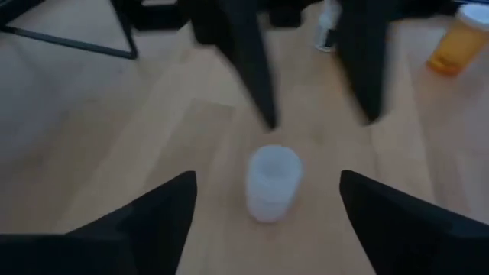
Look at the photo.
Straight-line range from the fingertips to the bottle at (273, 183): 4.1 cm.
